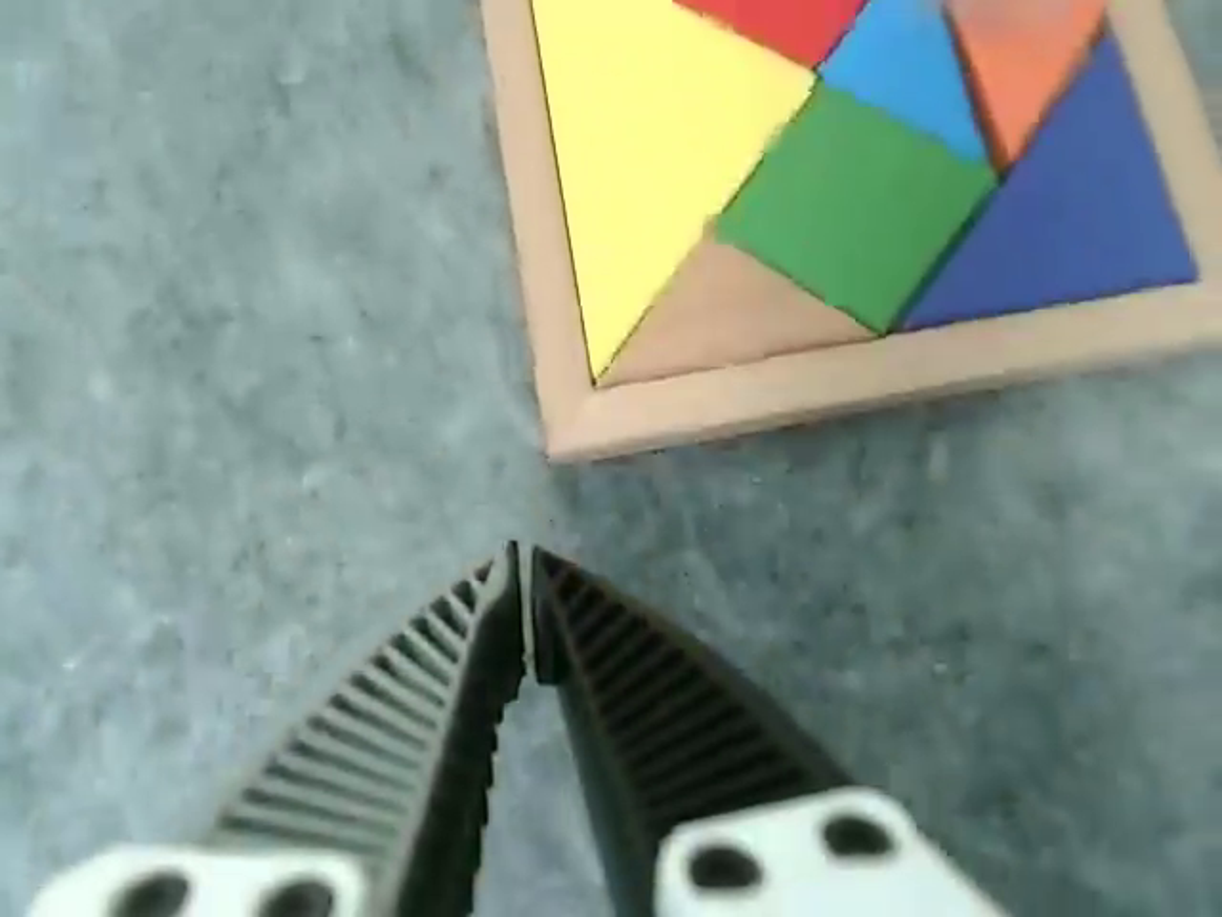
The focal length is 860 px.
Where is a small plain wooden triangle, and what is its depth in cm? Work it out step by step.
Position in the image: (728, 310)
Edge pixels: (712, 242), (736, 364)
Apparent size = √((736 - 712)² + (364 - 242)²) = 124 px
Real size ≈ 2.3 cm
Distance from the camera = focal length × real size / apparent size = 860 × 2.3 / 124 = 16.0 cm
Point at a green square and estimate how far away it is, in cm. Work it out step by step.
Position in the image: (854, 201)
Edge pixels: (769, 151), (940, 254)
Apparent size = √((940 - 769)² + (254 - 151)²) = 200 px
Real size ≈ 3.5 cm
Distance from the camera = focal length × real size / apparent size = 860 × 3.5 / 200 = 15.1 cm
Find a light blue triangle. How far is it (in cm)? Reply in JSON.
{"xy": [898, 58], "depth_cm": 15.6}
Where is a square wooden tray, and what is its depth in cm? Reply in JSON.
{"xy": [592, 421], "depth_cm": 14.7}
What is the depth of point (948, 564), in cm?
14.5
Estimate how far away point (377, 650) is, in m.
0.10
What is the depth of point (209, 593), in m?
0.16
